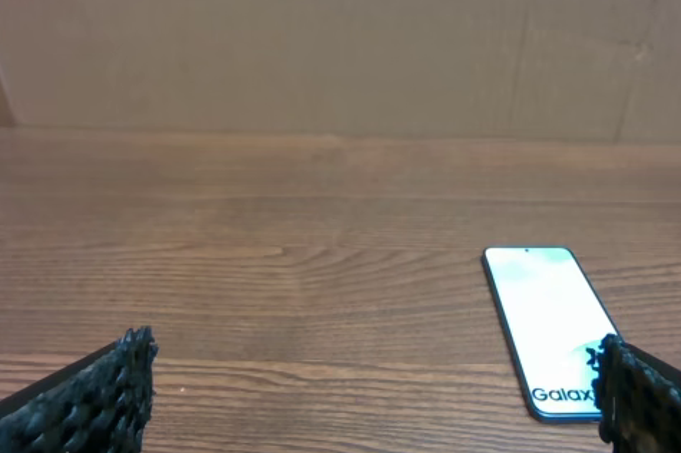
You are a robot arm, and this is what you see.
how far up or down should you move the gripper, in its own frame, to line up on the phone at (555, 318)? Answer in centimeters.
Down 14.8 centimeters

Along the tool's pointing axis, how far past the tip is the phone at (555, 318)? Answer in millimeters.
184 millimeters

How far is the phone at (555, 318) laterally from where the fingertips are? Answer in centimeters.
Right 12.3 centimeters

